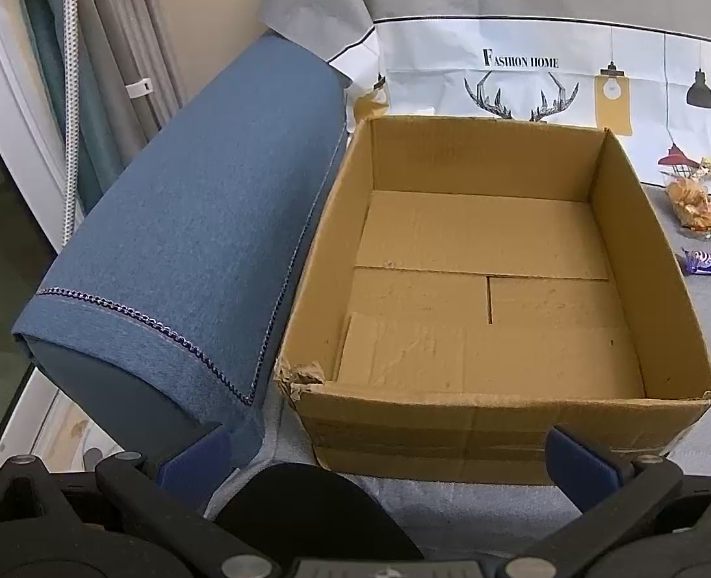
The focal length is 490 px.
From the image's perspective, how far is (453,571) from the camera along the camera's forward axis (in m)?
0.06

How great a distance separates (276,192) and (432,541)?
32.4 cm

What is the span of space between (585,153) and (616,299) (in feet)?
0.53

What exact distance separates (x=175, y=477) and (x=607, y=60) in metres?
0.75

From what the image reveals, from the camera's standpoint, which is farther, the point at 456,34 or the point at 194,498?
the point at 456,34

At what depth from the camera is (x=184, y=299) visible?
0.32 meters

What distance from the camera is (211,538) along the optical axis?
0.07 metres

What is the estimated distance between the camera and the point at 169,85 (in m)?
0.93

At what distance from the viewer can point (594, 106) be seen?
0.63 metres

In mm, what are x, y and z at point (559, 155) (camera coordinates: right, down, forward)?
(211, -142, 461)

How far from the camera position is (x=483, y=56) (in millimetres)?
639

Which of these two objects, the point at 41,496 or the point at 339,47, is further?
the point at 339,47

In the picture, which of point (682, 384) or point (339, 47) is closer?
point (682, 384)

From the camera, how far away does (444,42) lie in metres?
0.64

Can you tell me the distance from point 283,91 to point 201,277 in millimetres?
293

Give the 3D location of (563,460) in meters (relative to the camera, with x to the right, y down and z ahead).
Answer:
(0.055, 0.046, 0.116)

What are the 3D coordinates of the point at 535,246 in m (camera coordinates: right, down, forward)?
(0.177, -0.043, 0.455)

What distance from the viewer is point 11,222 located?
0.90 meters

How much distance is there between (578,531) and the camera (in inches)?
2.50

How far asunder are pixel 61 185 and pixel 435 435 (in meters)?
1.02

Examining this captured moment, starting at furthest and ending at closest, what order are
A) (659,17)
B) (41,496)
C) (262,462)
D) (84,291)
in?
(659,17) > (262,462) > (84,291) > (41,496)

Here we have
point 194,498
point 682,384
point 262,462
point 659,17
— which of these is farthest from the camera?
point 659,17

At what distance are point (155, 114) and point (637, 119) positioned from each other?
80.6 centimetres
